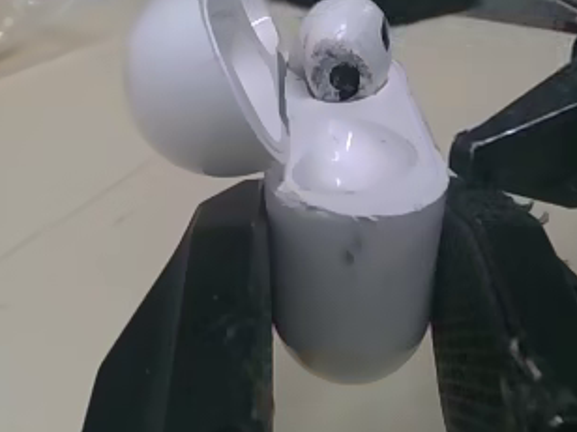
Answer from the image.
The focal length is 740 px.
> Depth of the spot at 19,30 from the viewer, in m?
approximately 0.507 meters
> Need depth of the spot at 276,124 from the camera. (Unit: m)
approximately 0.082 meters
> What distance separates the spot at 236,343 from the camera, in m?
approximately 0.066 meters
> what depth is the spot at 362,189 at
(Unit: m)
approximately 0.076 meters
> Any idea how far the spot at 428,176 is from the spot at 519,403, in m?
approximately 0.026 meters
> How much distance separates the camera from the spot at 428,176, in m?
approximately 0.079 meters
